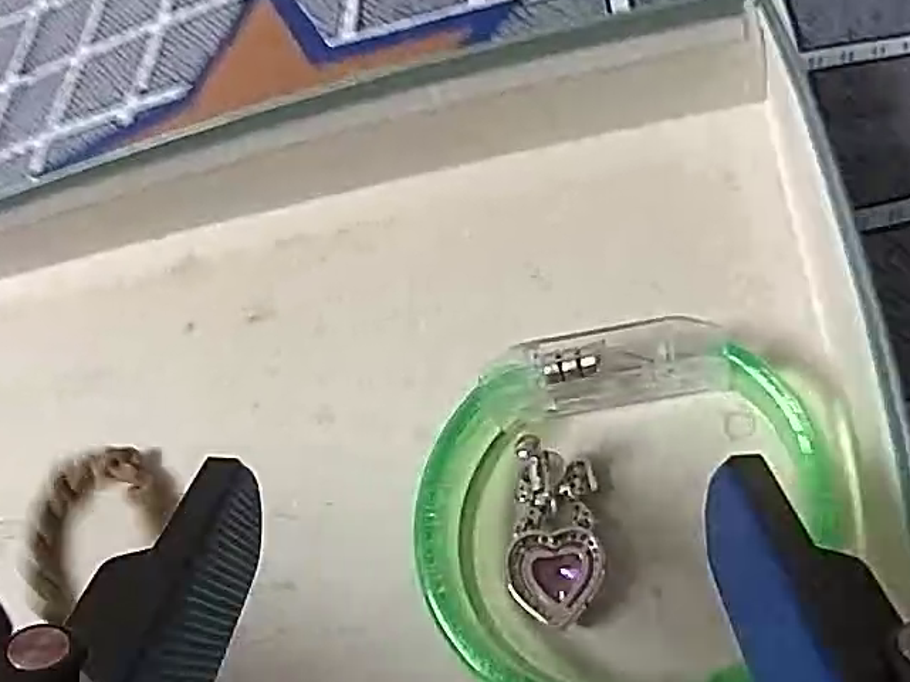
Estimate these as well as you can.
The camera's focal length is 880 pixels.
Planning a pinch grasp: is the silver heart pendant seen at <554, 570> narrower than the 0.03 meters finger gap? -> yes
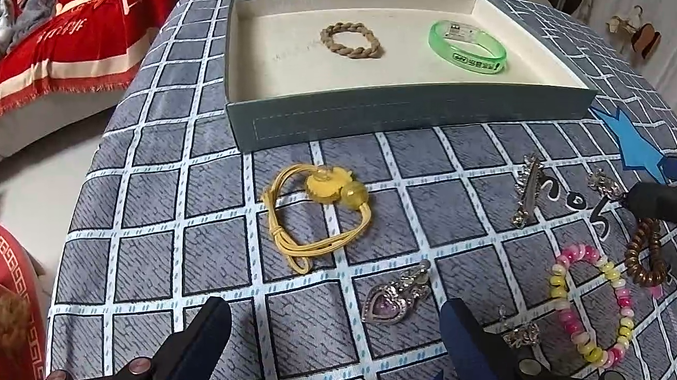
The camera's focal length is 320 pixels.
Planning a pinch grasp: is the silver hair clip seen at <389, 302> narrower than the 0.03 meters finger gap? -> yes
